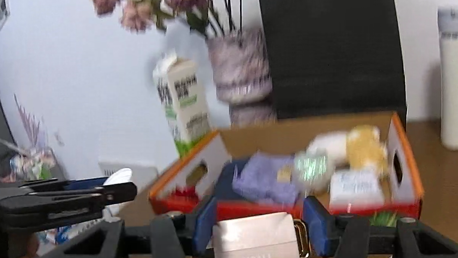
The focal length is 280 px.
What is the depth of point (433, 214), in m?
0.295
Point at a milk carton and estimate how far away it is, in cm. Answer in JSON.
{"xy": [179, 90], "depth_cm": 53.8}
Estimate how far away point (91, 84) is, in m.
0.974
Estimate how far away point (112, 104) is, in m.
0.963
